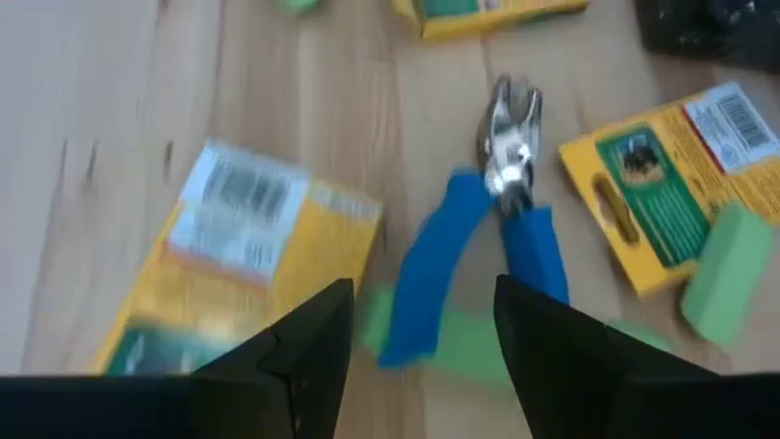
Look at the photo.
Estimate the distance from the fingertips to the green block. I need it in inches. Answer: Roughly 5.5 in
